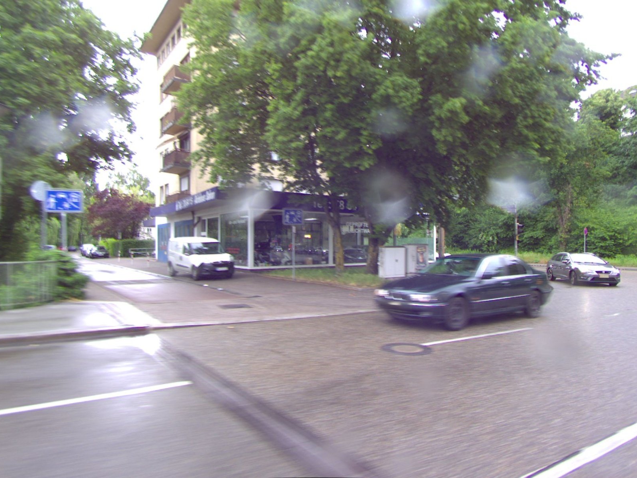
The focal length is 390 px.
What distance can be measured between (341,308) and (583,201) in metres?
48.8

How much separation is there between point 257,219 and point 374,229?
20.0 metres

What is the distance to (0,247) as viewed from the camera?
708 inches

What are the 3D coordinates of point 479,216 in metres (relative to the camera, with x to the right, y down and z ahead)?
(19.65, -2.61, 47.77)

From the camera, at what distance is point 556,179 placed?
3803 cm

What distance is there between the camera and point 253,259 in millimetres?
20204

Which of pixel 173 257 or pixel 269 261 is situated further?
pixel 269 261

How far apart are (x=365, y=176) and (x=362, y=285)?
12.8 ft

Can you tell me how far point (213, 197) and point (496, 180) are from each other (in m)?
13.9

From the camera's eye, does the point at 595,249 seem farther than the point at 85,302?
Yes

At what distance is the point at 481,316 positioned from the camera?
346 inches

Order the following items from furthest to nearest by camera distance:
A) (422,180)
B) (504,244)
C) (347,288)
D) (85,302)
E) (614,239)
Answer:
(504,244)
(614,239)
(422,180)
(347,288)
(85,302)

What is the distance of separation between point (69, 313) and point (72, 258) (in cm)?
141

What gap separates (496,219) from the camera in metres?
46.7

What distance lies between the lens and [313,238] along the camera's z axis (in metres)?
37.8

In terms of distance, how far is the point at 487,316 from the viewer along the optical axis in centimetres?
877

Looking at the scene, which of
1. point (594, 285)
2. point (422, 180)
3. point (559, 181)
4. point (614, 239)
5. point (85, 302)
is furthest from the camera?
point (559, 181)

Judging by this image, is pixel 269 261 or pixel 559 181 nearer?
pixel 269 261

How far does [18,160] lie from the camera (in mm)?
15956

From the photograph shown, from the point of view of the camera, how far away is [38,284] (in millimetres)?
9652

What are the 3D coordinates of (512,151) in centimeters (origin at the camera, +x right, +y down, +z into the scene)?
(565, -244, 1142)

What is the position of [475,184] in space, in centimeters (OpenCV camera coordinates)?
(807, -271, 2018)

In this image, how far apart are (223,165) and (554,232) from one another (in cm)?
3776
